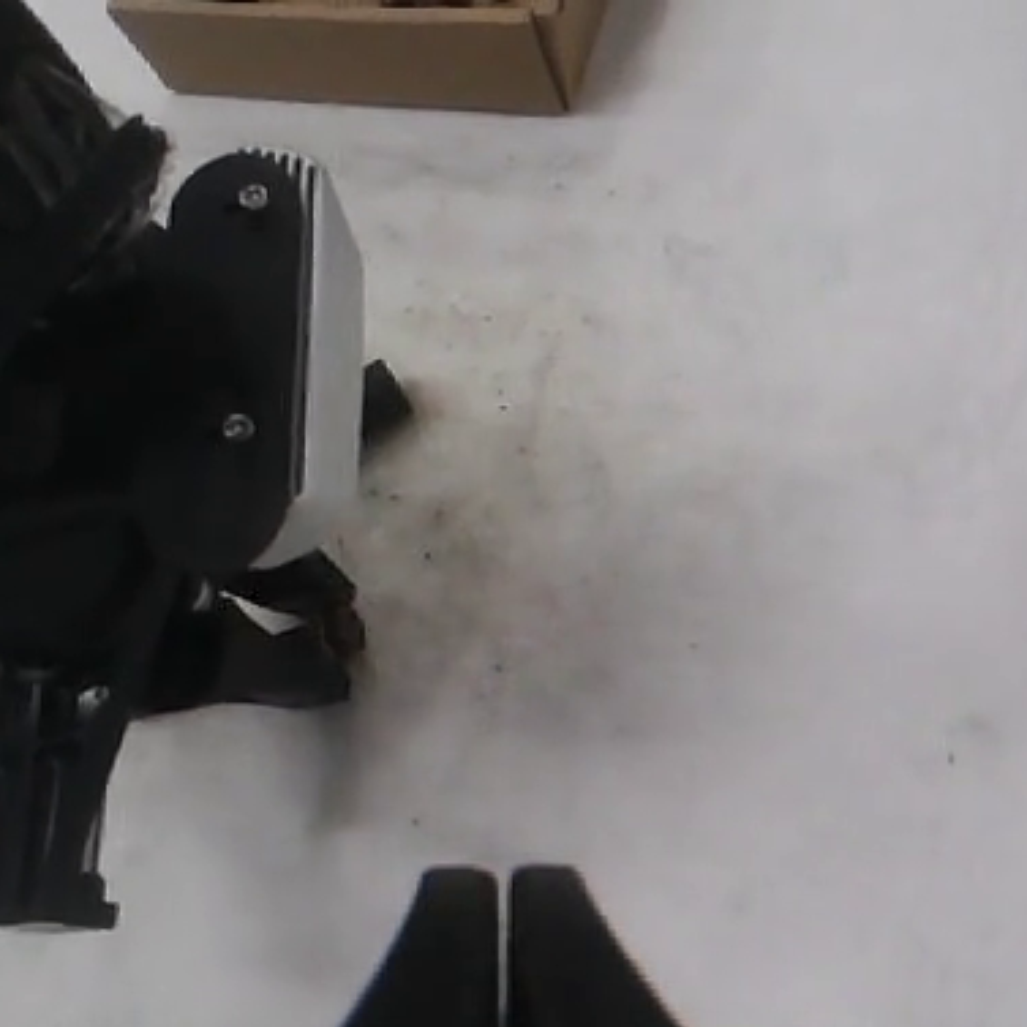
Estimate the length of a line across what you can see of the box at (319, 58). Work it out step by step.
Real span ≈ 15.2 cm
Opposite edges: (145, 58), (592, 58)
Apparent span = 592 − 145 = 447 px
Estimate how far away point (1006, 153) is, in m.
0.369
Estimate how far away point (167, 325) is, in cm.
21.3
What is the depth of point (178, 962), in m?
0.337
